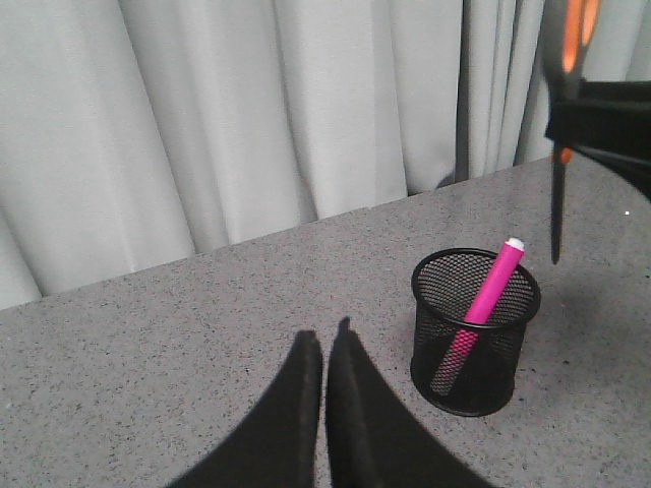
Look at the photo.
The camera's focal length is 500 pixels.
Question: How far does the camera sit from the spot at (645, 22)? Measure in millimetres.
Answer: 693 millimetres

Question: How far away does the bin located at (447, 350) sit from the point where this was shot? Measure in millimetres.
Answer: 359 millimetres

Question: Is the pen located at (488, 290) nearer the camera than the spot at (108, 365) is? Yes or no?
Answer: yes

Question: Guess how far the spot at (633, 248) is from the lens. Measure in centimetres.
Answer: 54.8 centimetres

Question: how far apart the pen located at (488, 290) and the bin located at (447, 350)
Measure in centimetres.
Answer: 5.3 centimetres

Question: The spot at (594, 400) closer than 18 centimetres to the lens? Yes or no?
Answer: no

